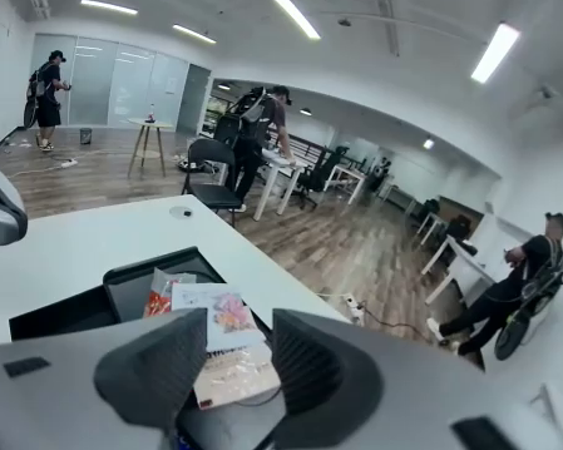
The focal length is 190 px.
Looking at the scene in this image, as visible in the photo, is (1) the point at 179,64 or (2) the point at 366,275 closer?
(2) the point at 366,275

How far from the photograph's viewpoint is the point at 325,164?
9.603 feet

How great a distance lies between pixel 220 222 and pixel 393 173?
20.151ft

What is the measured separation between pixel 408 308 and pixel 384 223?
2.77 metres

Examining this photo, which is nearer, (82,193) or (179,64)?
(82,193)

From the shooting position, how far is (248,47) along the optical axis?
12.978 feet

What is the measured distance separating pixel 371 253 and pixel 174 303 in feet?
9.53

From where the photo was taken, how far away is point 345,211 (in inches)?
154.24

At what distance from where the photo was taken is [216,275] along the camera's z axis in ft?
0.81

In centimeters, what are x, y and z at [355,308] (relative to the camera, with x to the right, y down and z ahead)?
(65.6, 72.0, 158.7)

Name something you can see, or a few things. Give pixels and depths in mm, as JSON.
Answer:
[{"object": "white packet", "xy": [222, 315], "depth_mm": 186}, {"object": "tan packet", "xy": [237, 374], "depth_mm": 145}]

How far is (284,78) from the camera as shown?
3.90 meters

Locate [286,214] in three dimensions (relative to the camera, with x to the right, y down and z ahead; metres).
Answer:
(0.072, -0.136, 2.633)

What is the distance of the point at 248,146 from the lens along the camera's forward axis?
1.71 m

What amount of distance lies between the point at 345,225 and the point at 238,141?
7.477 feet

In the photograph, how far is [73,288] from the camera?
176 mm

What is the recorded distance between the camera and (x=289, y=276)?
0.42 metres

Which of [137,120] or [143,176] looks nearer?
[137,120]
